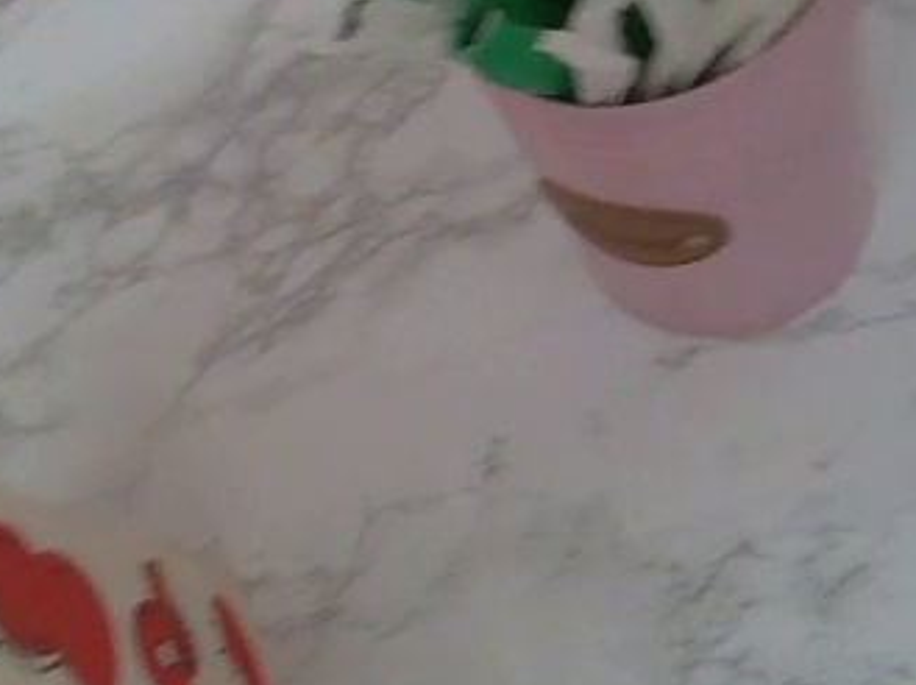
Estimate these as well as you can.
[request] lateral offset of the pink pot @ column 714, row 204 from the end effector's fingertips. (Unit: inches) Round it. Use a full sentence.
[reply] To line the gripper up with the pink pot @ column 714, row 204, it needs to move 3 inches to the right.
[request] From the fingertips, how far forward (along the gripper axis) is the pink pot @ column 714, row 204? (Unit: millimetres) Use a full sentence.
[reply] Looking down the gripper's axis, the fingertips are behind the pink pot @ column 714, row 204 by 202 millimetres.
